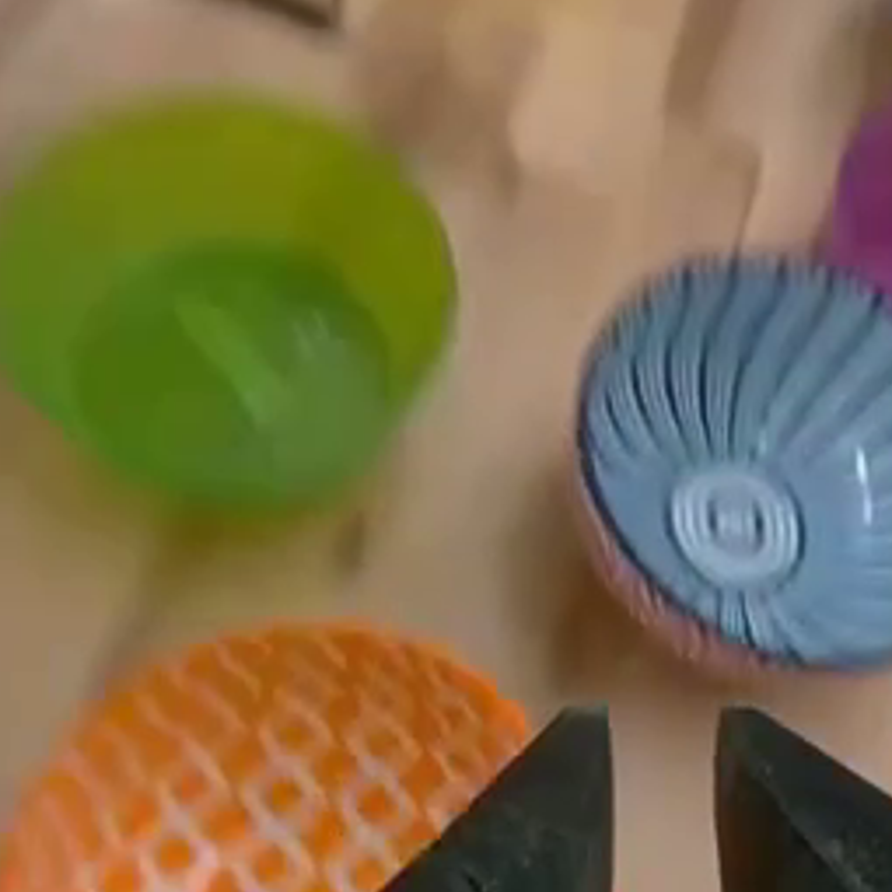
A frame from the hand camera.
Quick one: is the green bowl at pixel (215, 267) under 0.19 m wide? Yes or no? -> yes
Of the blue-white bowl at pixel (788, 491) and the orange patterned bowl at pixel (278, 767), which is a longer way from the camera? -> blue-white bowl
